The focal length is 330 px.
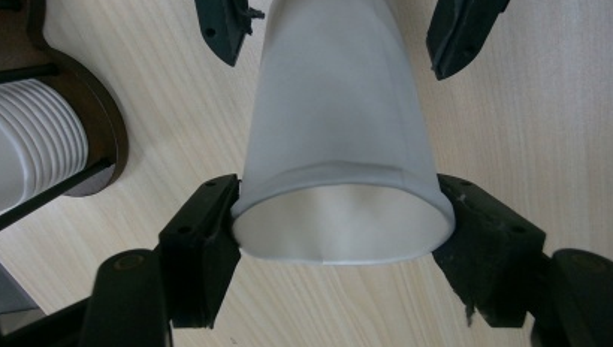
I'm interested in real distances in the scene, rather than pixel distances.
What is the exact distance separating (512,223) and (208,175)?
196 mm

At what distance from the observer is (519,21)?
0.504 ft

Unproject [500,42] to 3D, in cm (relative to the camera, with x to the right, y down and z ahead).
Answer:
(9.6, -6.5, 15.9)

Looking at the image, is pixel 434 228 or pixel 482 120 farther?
pixel 482 120

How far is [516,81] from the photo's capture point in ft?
0.540

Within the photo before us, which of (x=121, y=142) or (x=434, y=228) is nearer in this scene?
(x=434, y=228)

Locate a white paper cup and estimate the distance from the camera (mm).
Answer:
[338,133], 58 mm

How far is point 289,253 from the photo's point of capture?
8.4 cm

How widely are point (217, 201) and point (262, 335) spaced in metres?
0.255

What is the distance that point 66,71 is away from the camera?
0.200m

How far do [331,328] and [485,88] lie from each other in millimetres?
213

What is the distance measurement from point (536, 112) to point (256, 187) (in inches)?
6.78

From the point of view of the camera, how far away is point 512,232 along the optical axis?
6.1 centimetres

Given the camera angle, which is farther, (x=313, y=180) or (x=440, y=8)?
(x=440, y=8)

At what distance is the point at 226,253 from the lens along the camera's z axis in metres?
0.079

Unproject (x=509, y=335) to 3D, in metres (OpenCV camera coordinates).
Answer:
(0.148, 0.119, 0.235)

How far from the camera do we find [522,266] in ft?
0.206

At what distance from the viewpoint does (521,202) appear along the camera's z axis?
0.626ft
